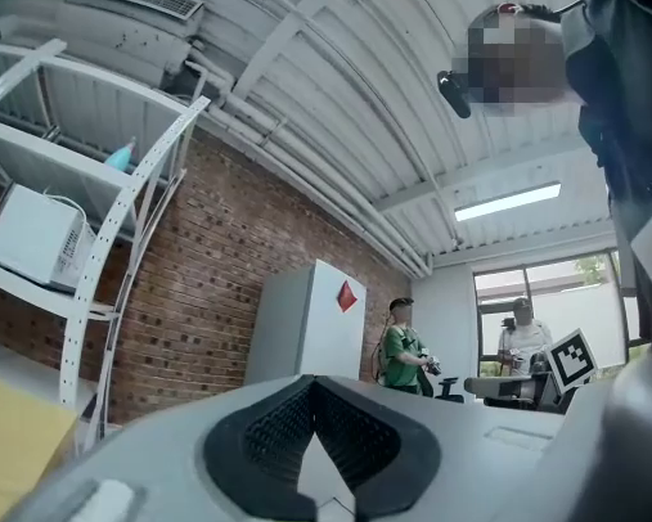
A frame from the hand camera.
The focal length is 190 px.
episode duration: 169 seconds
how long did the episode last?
the episode lasted 169 seconds.

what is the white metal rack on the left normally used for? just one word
storage

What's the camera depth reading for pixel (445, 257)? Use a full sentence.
Pixel (445, 257) is at a depth of 3.31 m.

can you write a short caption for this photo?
a gripper's view of a room with a brick wall, metal shelving and a few people standing around.

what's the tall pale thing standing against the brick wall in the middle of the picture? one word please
cabinet

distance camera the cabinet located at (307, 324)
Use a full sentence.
In camera coordinates, the cabinet located at (307, 324) has a depth of 0.89 m.

